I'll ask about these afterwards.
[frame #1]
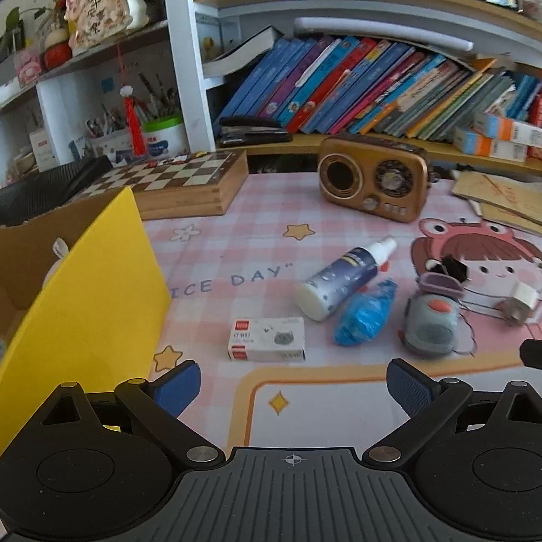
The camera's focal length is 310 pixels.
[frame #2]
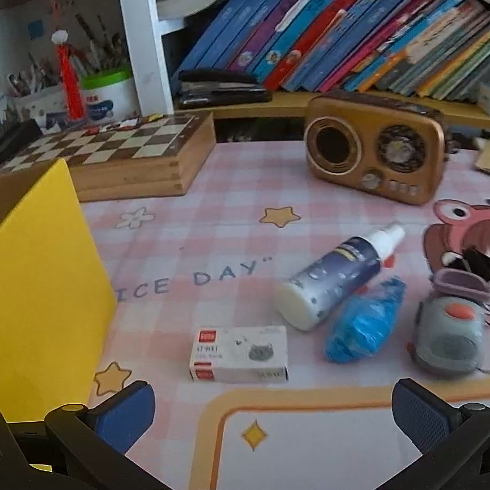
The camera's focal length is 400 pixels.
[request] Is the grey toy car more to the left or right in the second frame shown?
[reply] Right.
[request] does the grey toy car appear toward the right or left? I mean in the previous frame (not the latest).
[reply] Right.
